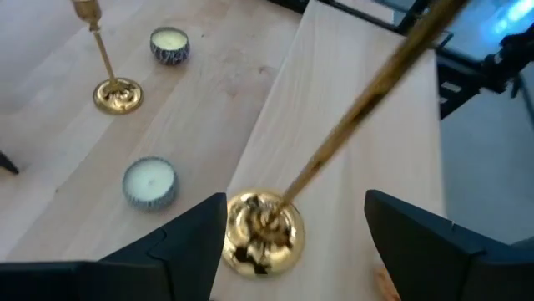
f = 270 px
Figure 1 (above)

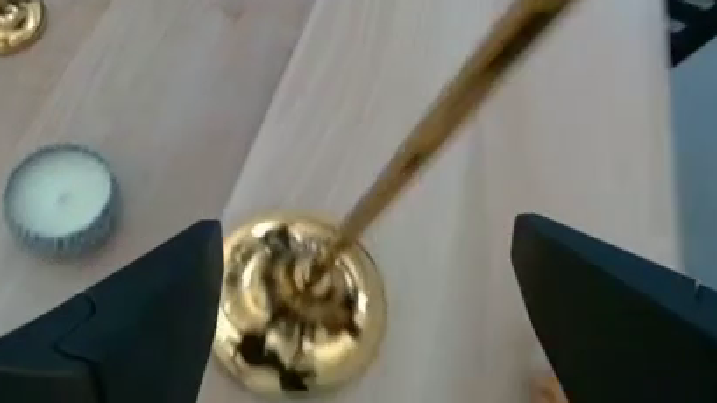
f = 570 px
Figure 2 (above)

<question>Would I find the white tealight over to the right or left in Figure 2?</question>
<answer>Left.</answer>
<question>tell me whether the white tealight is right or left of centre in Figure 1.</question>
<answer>Left.</answer>
